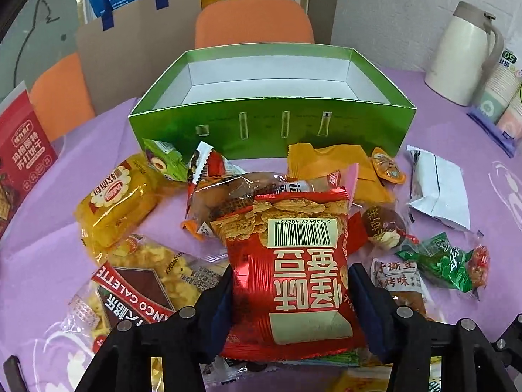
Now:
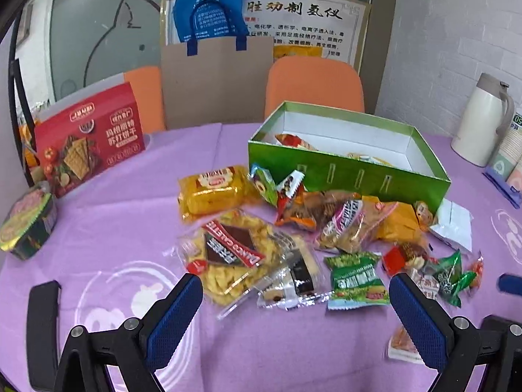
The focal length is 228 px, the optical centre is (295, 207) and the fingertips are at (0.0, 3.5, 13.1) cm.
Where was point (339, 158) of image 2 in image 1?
[251, 101]
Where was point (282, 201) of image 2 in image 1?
[190, 187]
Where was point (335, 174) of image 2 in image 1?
[251, 125]
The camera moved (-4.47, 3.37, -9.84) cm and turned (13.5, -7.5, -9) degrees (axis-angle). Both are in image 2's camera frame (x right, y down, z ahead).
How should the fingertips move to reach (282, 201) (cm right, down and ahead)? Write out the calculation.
Same point in image 1: (190, 187)
Lens distortion: too large to triangulate
Estimated depth ≈ 25.8 cm
Right of the camera = (x - centre x) · depth / focal length = (282 - 295) · 25.8 / 228 = -1.5 cm
Down from the camera = (y - centre y) · depth / focal length = (201 - 207) · 25.8 / 228 = -0.7 cm
From the fingertips = (right, down, depth) - fingertips = (-1.5, -0.7, 25.8) - (0.0, 3.5, 13.1) = (-1.5, -4.2, 12.7) cm
Is that point where the fingertips would close? no
